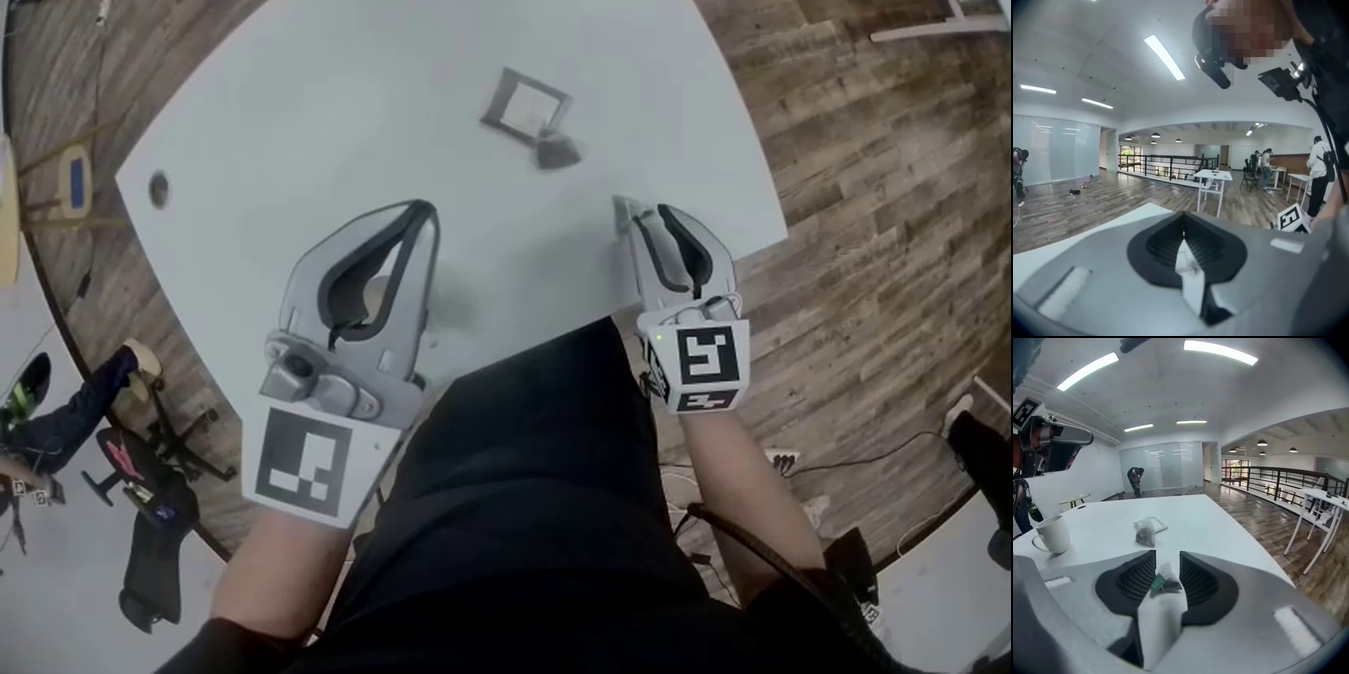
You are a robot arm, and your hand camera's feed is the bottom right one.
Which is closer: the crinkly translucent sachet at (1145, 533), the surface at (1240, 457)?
That's the crinkly translucent sachet at (1145, 533).
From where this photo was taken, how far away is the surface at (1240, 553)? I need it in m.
About 0.154 m from the camera.
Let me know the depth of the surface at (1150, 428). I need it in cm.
I'd estimate 371.3 cm.
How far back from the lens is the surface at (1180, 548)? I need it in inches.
7.0 in.
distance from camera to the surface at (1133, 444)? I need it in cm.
385.3 cm.
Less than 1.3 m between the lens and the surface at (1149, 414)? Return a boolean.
false
